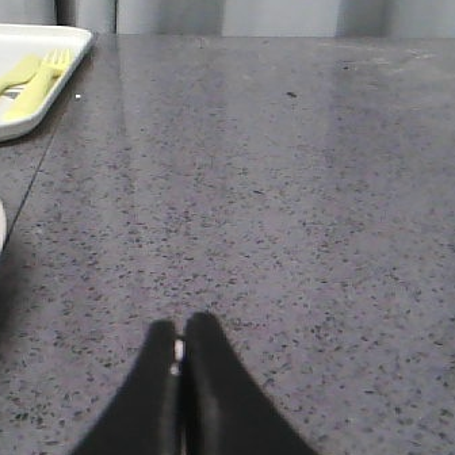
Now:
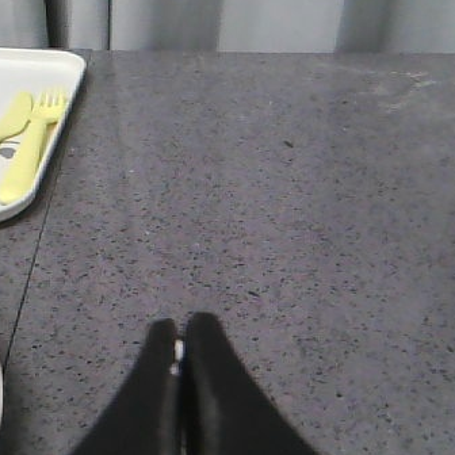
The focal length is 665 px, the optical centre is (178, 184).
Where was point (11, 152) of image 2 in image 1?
[17, 94]
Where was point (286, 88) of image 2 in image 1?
[288, 59]
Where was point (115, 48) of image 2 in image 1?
[121, 31]
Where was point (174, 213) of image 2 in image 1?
[178, 137]
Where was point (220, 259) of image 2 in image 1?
[224, 168]
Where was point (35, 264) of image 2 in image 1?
[40, 170]
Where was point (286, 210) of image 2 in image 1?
[290, 137]
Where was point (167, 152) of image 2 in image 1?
[171, 98]
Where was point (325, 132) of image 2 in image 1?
[327, 87]
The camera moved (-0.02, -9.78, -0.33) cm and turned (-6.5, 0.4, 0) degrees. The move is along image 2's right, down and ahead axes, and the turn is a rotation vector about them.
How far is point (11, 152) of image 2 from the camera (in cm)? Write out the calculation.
In image 1: (17, 94)
Lens distortion: small
Without the rotation = (17, 94) rotated by (6.5, -0.4, 0) degrees = (8, 15)
Parallax in y = 15 - 152 = -137 px
Pixels from centre = 15 - 184 = -169 px
Depth = (focal length · move down - pixels from centre · move ahead) / parallax = (665 · (-9.78) - (-169) · (-0.33)) / (-137) = (-6503.7 - 55.77) / (-137) = -6559.47 / (-137) = 47.9 cm
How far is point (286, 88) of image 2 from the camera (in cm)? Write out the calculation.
In image 1: (288, 59)
Lens distortion: small
Without the rotation = (288, 59) rotated by (6.5, -0.4, 0) degrees = (286, -21)
Parallax in y = -21 - 88 = -109 px
Pixels from centre = -21 - 184 = -205 px
Depth = (focal length · move down - pixels from centre · move ahead) / parallax = (665 · (-9.78) - (-205) · (-0.33)) / (-109) = (-6503.7 - 67.65) / (-109) = -6571.35 / (-109) = 60.3 cm
